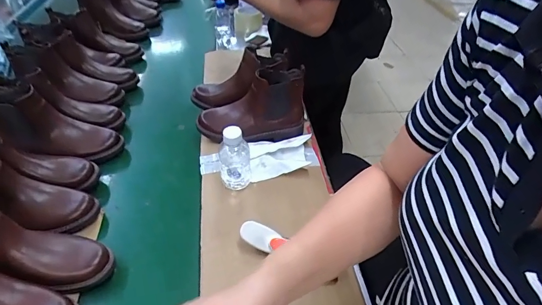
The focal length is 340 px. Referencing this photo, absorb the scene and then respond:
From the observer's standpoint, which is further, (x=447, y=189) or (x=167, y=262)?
(x=167, y=262)

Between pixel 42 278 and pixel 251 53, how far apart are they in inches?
22.07

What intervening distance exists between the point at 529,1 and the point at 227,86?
25.17 inches

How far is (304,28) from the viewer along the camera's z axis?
0.799 meters

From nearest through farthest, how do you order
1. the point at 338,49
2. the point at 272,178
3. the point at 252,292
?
1. the point at 252,292
2. the point at 272,178
3. the point at 338,49

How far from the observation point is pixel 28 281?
0.493 metres

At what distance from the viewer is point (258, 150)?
0.732m

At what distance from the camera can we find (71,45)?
87.3cm

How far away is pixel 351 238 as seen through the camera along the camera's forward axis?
0.354 meters

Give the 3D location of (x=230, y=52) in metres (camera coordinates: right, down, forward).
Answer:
(-0.124, -0.304, 1.045)

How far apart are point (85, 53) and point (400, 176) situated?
91.1 cm

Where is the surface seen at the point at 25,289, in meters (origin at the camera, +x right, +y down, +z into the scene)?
(-0.347, 0.193, 0.484)

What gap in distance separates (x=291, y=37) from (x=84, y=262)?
73.3 centimetres

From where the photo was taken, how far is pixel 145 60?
1116 millimetres

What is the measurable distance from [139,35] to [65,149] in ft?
1.958

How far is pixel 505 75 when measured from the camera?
224 mm

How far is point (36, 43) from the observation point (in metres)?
0.814

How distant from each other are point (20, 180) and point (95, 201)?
0.124 meters

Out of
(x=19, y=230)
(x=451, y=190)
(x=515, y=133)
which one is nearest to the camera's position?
(x=515, y=133)

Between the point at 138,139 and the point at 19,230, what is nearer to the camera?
the point at 19,230

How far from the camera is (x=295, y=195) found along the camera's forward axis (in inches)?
27.21

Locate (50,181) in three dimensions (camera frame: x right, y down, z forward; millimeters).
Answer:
(-410, 53, 638)

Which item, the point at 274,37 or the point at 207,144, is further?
the point at 274,37
